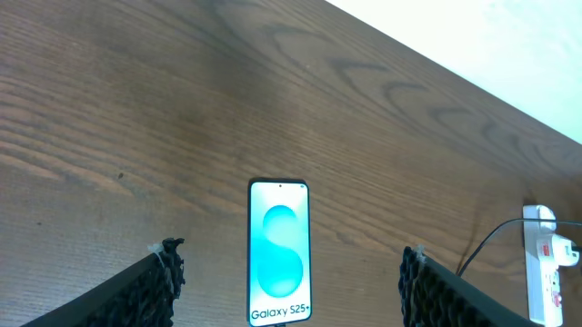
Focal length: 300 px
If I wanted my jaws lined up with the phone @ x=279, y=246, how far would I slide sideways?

16 mm to the left

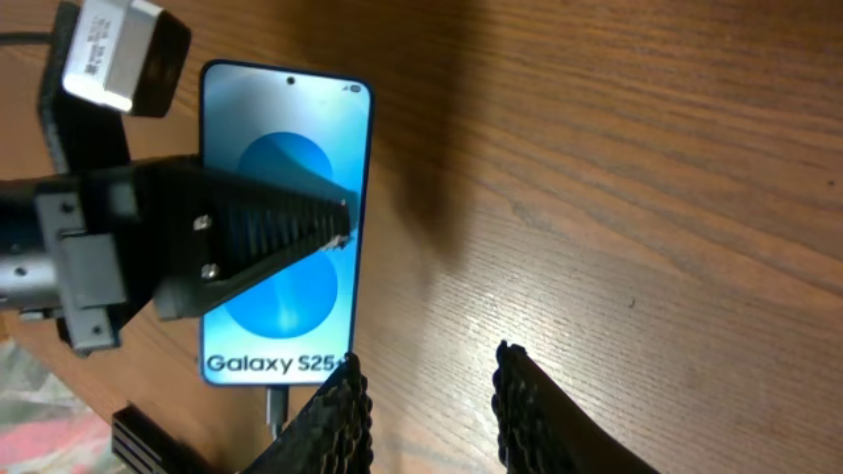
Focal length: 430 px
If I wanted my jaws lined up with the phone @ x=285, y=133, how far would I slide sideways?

60 mm to the left

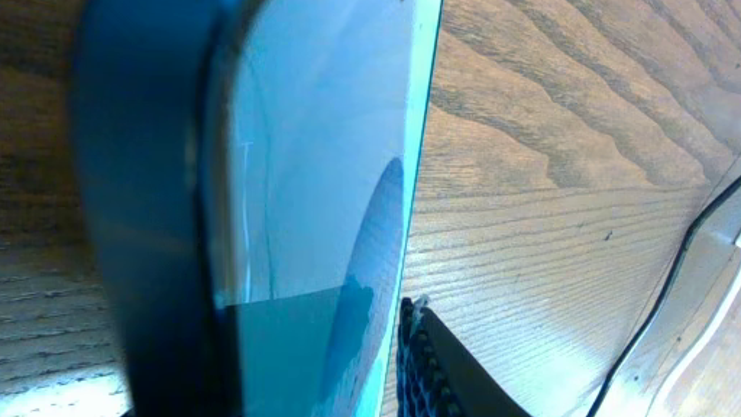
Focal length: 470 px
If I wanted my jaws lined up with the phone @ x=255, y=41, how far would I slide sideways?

10 mm to the left

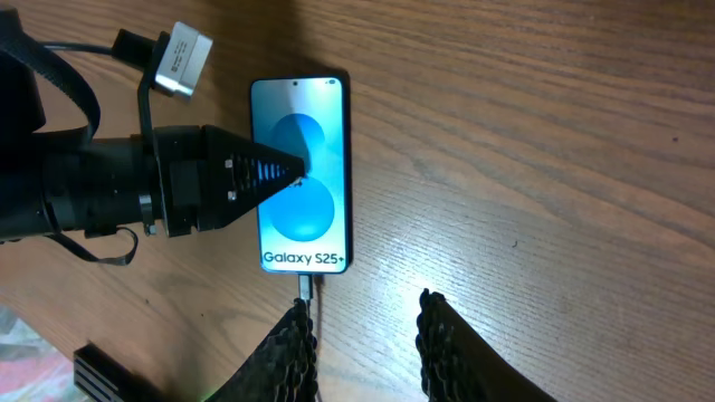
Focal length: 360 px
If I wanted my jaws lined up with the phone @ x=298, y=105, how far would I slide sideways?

43 mm to the left

